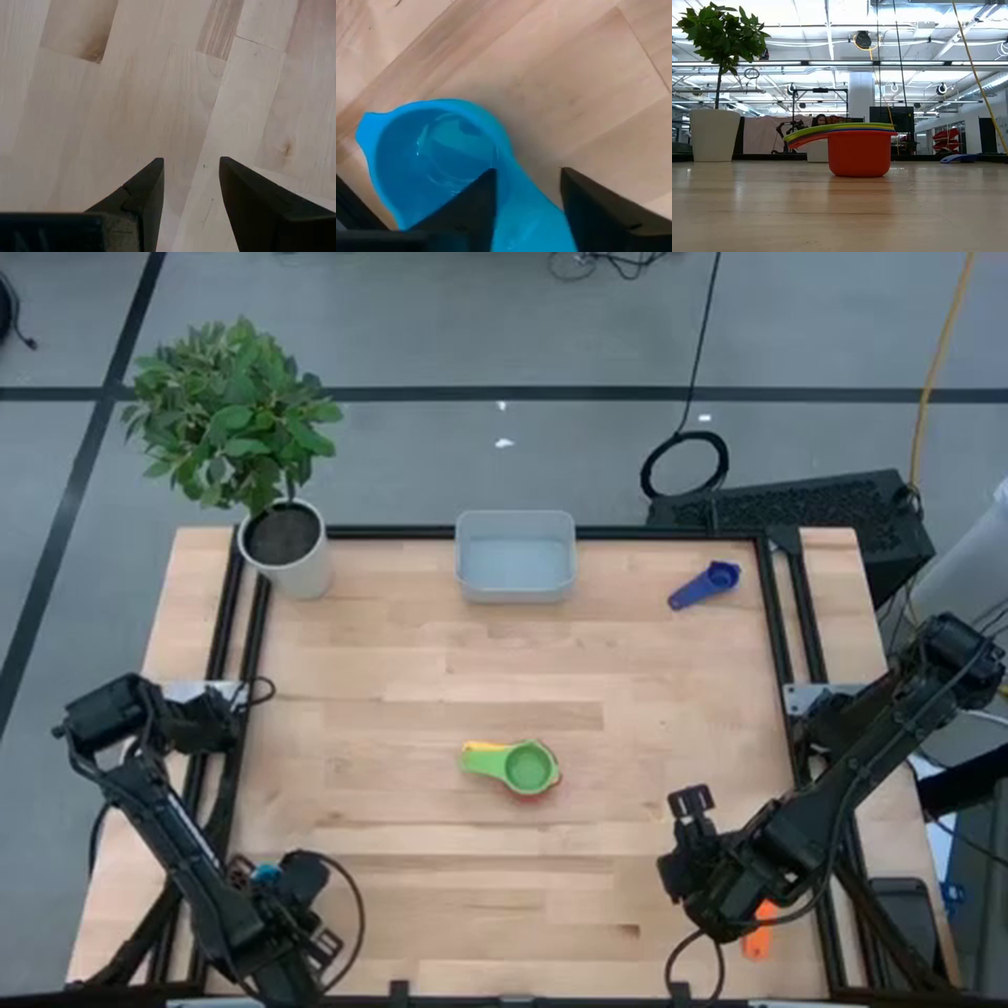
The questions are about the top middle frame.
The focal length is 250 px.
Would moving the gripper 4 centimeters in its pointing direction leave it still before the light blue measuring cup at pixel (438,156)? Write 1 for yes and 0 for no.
0

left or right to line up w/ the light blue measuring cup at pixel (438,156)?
Confirmed: left.

